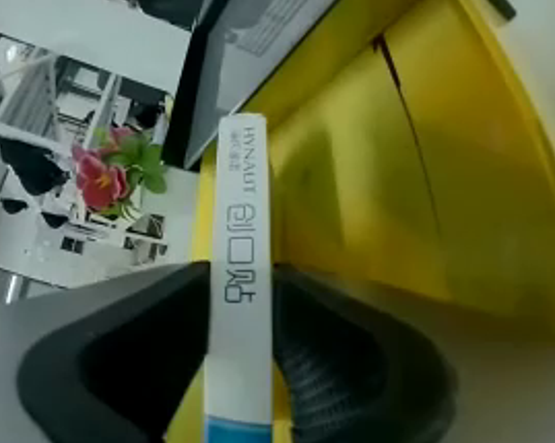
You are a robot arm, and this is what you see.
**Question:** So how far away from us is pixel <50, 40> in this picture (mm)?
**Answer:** 1006 mm

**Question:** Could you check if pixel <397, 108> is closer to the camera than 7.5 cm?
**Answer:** no

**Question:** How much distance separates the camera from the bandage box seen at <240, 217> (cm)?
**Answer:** 11.8 cm

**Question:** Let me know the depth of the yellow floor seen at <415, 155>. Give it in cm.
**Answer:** 11.7 cm

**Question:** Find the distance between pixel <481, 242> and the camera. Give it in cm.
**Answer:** 9.4 cm

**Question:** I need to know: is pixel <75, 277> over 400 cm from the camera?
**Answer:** yes

